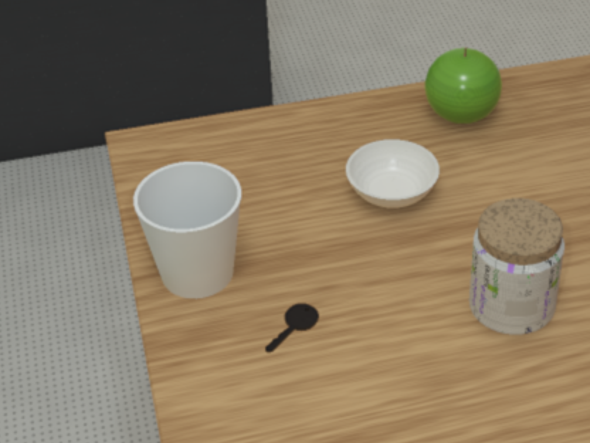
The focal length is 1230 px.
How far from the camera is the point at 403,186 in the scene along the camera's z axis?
3.852 ft

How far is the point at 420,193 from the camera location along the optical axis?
112.7 cm

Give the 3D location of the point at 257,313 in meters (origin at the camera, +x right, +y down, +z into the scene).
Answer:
(-0.032, 0.078, 1.065)

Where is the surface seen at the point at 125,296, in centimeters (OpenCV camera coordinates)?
(-27.7, 12.2, 204.8)

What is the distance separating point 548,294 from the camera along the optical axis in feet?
3.297

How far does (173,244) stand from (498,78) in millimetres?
391

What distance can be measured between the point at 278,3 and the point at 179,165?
167.2 centimetres

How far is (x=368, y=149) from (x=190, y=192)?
19.1cm

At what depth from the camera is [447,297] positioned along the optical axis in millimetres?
1069

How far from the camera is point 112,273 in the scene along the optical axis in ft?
6.853

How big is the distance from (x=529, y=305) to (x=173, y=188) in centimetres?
32.4

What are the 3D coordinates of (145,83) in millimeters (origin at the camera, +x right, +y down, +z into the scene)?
(-271, -252, 2266)

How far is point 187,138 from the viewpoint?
4.095 ft

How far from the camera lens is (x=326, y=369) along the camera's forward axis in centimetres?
101.5

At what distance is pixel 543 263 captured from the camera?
981 millimetres

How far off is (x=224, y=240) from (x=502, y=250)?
0.234 metres

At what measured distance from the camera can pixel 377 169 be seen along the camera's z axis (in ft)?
3.900

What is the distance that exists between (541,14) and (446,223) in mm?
1598
